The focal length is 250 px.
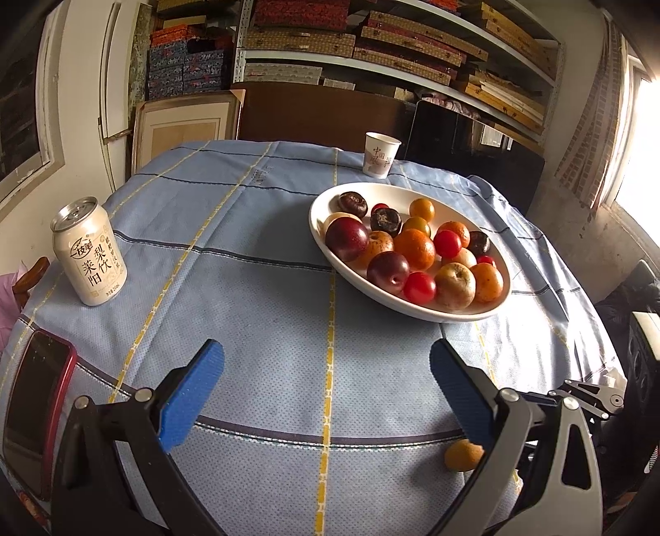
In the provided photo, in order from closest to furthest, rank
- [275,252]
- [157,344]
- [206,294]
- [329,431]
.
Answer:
[329,431], [157,344], [206,294], [275,252]

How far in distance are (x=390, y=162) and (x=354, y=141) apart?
2.714 feet

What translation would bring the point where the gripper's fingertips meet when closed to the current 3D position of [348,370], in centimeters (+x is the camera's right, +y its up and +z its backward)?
(1.7, -3.9, -5.0)

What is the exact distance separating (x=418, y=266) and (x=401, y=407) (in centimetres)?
13.6

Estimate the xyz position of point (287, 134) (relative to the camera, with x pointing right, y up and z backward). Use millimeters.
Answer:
(-193, 689, -1128)

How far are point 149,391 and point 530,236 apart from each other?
64.1 cm

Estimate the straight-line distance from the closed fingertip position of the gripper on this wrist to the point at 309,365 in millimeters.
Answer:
60

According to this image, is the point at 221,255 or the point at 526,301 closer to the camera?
the point at 221,255

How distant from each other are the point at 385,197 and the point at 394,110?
40.03 inches

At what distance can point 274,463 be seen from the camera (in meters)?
0.121

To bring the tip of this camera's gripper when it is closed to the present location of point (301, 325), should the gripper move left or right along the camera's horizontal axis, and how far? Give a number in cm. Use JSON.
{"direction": "left", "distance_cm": 2.0}

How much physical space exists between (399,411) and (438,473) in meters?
0.059

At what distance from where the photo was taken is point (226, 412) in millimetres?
141

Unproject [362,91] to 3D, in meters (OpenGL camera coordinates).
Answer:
(0.179, 0.888, -1.012)

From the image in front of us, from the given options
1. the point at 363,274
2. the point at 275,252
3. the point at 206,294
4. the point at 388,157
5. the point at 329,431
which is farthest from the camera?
the point at 388,157

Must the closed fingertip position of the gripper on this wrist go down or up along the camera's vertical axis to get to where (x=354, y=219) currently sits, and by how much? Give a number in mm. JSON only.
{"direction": "up", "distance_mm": 81}

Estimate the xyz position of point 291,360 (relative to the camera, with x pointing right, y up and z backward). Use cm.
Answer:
(-2.6, -6.6, -17.9)

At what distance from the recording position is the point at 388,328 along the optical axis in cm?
21.4

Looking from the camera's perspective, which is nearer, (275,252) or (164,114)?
(275,252)

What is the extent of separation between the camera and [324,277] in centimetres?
24.8

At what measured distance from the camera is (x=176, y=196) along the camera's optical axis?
1.050ft

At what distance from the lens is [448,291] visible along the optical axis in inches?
8.30

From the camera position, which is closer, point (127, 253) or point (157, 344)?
point (157, 344)

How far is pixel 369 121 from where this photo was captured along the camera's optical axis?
1.096m

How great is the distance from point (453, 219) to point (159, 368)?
40.6 cm

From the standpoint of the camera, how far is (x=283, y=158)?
1.591 feet

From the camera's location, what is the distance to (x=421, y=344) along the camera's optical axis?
206mm
